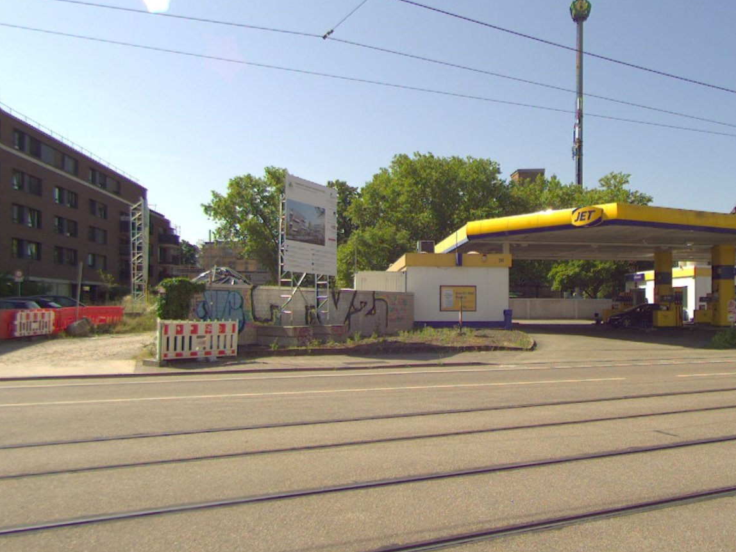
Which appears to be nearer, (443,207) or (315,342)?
(315,342)

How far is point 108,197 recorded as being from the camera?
78.9m

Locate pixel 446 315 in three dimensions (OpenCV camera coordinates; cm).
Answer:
(390, 187, 3083)

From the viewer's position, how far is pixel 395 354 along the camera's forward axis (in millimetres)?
17951

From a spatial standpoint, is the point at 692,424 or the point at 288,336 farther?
the point at 288,336

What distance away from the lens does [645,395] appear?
388 inches

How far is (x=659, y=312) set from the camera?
3436cm

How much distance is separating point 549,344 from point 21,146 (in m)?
54.7

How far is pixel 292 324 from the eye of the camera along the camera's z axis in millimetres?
20226

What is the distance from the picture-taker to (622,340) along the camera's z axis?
24.1 meters

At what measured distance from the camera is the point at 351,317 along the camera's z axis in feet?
84.0

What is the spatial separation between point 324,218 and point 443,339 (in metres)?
5.87

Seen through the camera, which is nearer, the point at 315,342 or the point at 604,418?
the point at 604,418

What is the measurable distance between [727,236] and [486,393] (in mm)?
30130

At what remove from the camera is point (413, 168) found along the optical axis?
241 ft

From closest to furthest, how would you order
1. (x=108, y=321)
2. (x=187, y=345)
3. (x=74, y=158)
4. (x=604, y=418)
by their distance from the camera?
(x=604, y=418), (x=187, y=345), (x=108, y=321), (x=74, y=158)

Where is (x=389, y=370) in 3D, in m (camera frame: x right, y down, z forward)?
(0.50, 2.05, 14.11)

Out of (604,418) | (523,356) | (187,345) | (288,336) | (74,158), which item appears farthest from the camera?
(74,158)

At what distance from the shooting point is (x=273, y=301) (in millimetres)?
21627

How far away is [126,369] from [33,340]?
331 inches

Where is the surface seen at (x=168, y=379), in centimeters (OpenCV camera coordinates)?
(-386, 196, 1257)

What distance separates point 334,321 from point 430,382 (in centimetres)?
1084

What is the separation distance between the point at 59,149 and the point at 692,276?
201 ft
